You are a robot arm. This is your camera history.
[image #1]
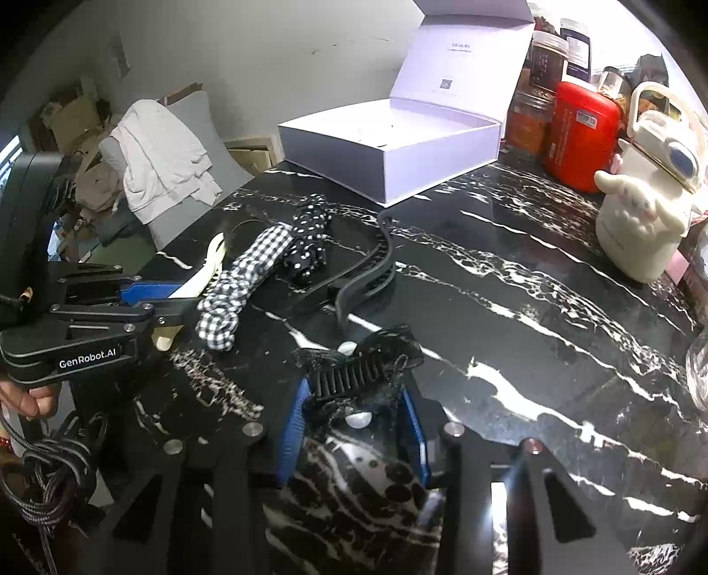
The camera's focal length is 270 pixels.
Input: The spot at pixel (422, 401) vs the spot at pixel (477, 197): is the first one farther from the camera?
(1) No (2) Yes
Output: 1
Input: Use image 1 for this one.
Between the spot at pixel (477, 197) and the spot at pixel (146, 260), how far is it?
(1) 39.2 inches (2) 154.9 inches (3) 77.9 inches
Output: 1
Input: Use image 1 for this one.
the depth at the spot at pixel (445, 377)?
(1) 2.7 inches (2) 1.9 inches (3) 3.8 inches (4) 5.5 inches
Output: 4
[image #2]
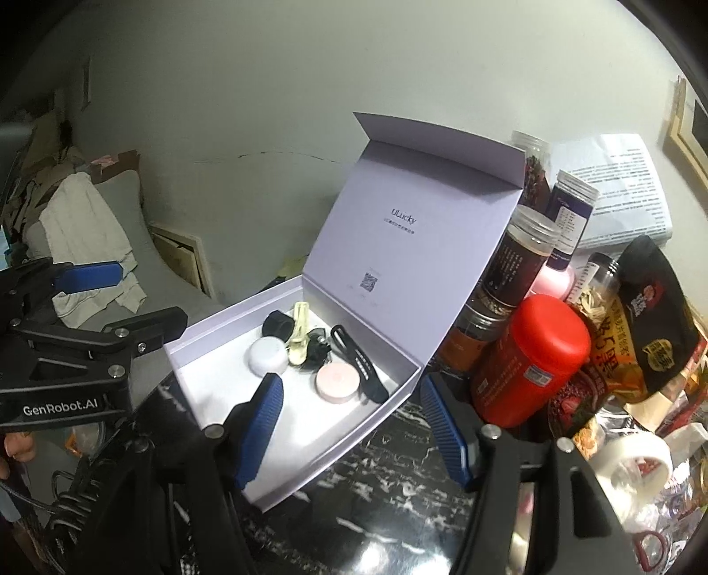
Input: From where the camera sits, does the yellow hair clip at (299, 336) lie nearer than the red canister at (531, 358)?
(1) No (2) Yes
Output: 1
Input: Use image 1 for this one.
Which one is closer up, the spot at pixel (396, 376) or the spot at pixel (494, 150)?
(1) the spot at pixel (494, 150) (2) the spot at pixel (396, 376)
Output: 2
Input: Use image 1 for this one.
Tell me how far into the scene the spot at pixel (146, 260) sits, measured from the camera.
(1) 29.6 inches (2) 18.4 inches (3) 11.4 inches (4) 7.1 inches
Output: 1
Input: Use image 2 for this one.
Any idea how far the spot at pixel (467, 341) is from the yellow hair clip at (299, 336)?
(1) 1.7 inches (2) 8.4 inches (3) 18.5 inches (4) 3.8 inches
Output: 2
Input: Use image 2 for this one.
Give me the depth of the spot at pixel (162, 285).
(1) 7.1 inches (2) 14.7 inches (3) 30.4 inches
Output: 3
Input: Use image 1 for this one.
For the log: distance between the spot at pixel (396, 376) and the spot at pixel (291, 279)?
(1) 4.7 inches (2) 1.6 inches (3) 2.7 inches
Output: 1
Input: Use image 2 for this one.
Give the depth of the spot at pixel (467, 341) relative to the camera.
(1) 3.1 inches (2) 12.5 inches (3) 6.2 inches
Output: 2
